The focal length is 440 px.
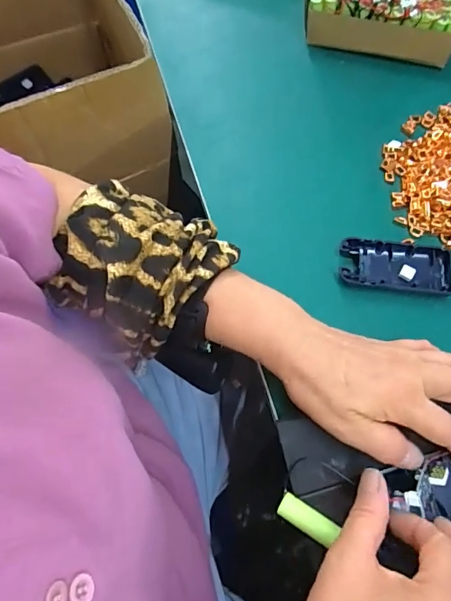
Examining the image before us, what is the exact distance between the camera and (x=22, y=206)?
0.883 ft

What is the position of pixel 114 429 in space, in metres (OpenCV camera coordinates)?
(-0.057, 0.067, 0.243)

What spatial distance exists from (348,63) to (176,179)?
0.800 ft

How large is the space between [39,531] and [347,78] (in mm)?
480

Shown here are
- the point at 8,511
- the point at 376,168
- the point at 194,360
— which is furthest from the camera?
the point at 376,168

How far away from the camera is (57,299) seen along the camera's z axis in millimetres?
335

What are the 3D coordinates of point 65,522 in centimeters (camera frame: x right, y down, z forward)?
(-7.0, 9.7, 20.9)

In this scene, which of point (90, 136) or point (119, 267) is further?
point (90, 136)

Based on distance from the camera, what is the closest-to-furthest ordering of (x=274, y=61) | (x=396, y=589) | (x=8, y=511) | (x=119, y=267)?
(x=8, y=511) → (x=396, y=589) → (x=119, y=267) → (x=274, y=61)

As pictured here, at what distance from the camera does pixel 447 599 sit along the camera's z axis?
0.204 metres

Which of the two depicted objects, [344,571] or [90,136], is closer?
[344,571]

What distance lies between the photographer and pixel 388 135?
42.0 centimetres

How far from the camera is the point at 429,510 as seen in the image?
263mm

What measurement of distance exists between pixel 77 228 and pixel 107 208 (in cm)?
2.5

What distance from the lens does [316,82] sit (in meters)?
0.456

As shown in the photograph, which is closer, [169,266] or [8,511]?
[8,511]

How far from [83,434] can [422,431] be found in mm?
194

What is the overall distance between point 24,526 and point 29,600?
2.7 cm

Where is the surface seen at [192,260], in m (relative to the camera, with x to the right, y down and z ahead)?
(-0.020, -0.029, 0.294)

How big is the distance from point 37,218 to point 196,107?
0.243 m

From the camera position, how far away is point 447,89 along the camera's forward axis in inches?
17.45

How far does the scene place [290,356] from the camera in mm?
280

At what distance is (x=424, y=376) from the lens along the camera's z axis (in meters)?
0.272
